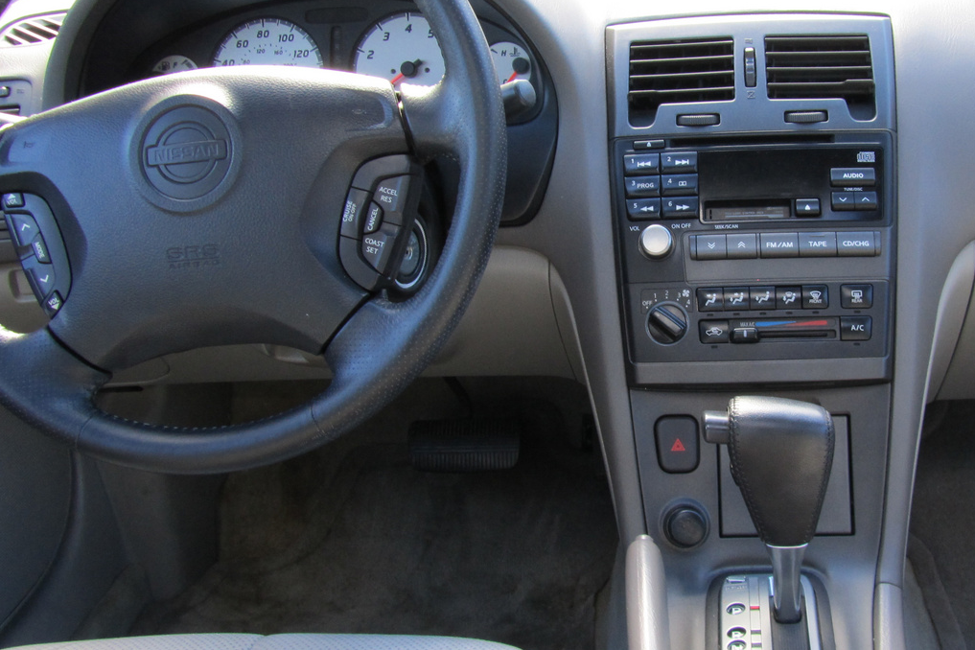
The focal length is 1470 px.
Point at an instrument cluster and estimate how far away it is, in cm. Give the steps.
Pixel: (334, 42)
Opposite edges: (159, 45), (524, 45)
Span in the image = 524 - 159 = 365 px
Real span ≈ 29.1 cm
Distance from the camera = focal length * real span / span in the image = 1470 * 29.1 / 365 = 117.2 cm
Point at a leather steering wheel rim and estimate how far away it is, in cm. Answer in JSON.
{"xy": [421, 125], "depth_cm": 94.0}
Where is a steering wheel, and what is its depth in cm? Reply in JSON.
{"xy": [205, 194], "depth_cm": 91.4}
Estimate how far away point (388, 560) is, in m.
1.534
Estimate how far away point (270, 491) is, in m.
1.589
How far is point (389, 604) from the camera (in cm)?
148.6
